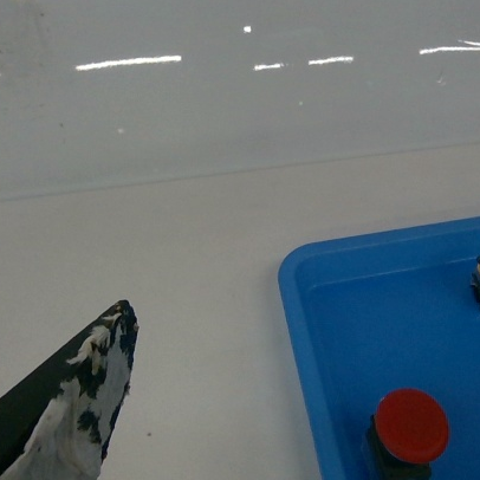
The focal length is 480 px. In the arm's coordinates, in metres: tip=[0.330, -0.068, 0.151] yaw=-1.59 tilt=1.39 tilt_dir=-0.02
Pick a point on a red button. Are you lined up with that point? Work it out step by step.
Red button: pixel (409, 420)
Where the gripper would land if lowered vertically: below the picture
Gap right in the picture ≈ 0.050 m
Gap up in the picture ≈ 0.057 m
Picture right, in the arm's axes = (cos(yaw), sin(yaw)) = (cos(-1.59), sin(-1.59)) = (-0.019, -1.000)
Picture up, in the arm's axes = (-sin(yaw), cos(yaw)) = (1.000, -0.019)
Move = gap right × picture right + gap up × picture up = 0.050 × (-0.019, -1.000) + 0.057 × (1.000, -0.019) = (0.056, -0.051) m
Goal = tip + move = (0.330, -0.068) + (0.056, -0.051) = (0.386, -0.119) m
Distance to move = √(0.056² + (-0.051)²) = 0.076 m
Lined up (within 0.02 m)? 0.076 ≥ 0.02, so no
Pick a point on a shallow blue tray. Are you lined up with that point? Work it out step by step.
Shallow blue tray: pixel (383, 313)
Where the gripper would land if lowered vertically: below the picture
Gap right in the picture ≈ 0.061 m
Gap up in the picture ≈ 0.176 m
Picture right, in the arm's axes = (cos(yaw), sin(yaw)) = (cos(-1.59), sin(-1.59)) = (-0.019, -1.000)
Picture up, in the arm's axes = (-sin(yaw), cos(yaw)) = (1.000, -0.019)
Move = gap right × picture right + gap up × picture up = 0.061 × (-0.019, -1.000) + 0.176 × (1.000, -0.019) = (0.175, -0.064) m
Goal = tip + move = (0.330, -0.068) + (0.175, -0.064) = (0.505, -0.132) m
Distance to move = √(0.175² + (-0.064)²) = 0.186 m
Lined up (within 0.02 m)? 0.186 ≥ 0.02, so no
